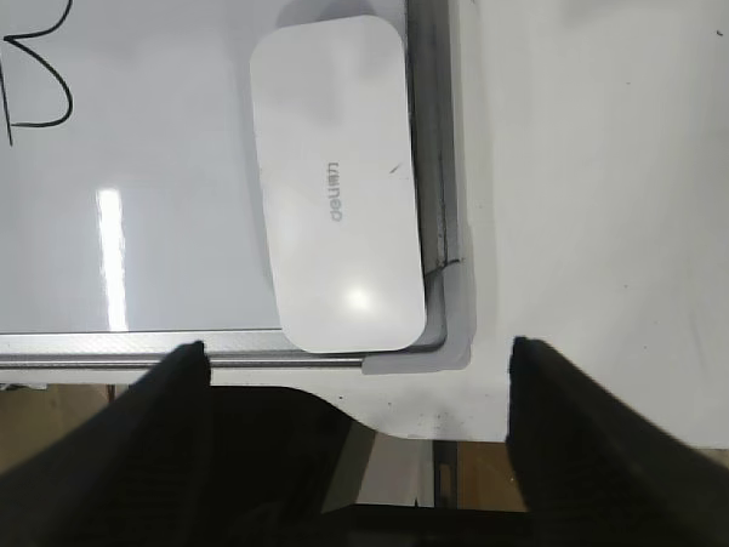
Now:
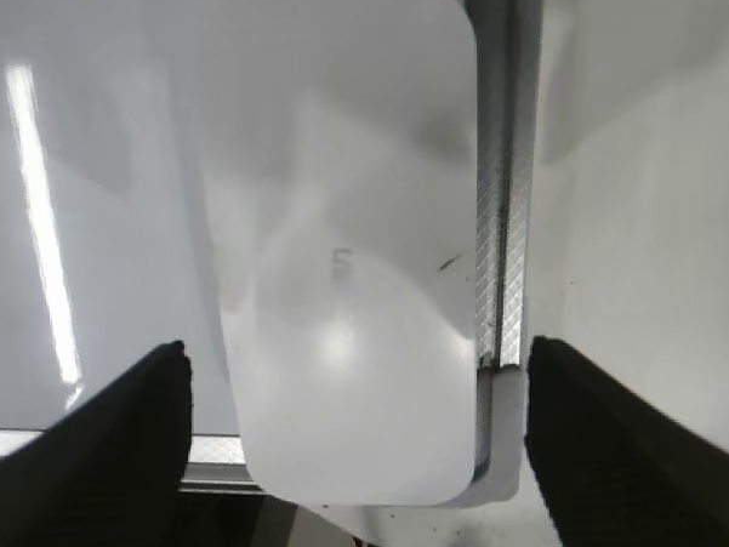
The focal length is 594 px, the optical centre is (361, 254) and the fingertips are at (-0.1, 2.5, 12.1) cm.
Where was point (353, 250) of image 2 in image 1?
[339, 163]
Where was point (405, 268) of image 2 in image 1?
[370, 173]
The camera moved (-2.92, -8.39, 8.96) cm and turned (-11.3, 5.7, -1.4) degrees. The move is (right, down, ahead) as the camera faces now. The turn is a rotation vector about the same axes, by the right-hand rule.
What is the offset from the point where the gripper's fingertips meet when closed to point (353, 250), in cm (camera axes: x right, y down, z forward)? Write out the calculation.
Match in image 1: (339, 163)
Lens distortion: small
Without the rotation = (339, 163) rotated by (11.3, -5.7, 1.4) degrees = (280, 35)
Disparity in y = 35 - 250 = -215 px
Pixels from centre = 35 - 254 = -219 px
Depth = (focal length · move down - pixels from centre · move ahead) / disparity = (594 · (-8.39) - (-219) · 8.96) / (-215) = (-4983.66 - (-1962.24)) / (-215) = -3021.42 / (-215) = 14.1 cm
Right of the camera = (x - centre x) · depth / focal length = (353 - 361) · 14.1 / 594 = -0.2 cm
Down from the camera = (y - centre y) · depth / focal length = (250 - 254) · 14.1 / 594 = -0.1 cm
From the fingertips = (right, down, depth) - fingertips = (-0.2, -0.1, 14.1) - (-0.1, 2.5, 12.1) = (-0.1, -2.6, 2.0) cm
Between the fingers? no
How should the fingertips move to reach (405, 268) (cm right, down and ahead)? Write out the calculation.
Match in image 1: (370, 173)
Lens distortion: small
Without the rotation = (370, 173) rotated by (11.3, -5.7, 1.4) degrees = (313, 48)
Disparity in y = 48 - 268 = -220 px
Pixels from centre = 48 - 254 = -206 px
Depth = (focal length · move down - pixels from centre · move ahead) / disparity = (594 · (-8.39) - (-206) · 8.96) / (-220) = (-4983.66 - (-1845.76)) / (-220) = -3137.9 / (-220) = 14.3 cm
Right of the camera = (x - centre x) · depth / focal length = (405 - 361) · 14.3 / 594 = 1.1 cm
Down from the camera = (y - centre y) · depth / focal length = (268 - 254) · 14.3 / 594 = 0.3 cm
From the fingertips = (right, down, depth) - fingertips = (1.1, 0.3, 14.3) - (-0.1, 2.5, 12.1) = (1.2, -2.2, 2.2) cm
Between the fingers? no
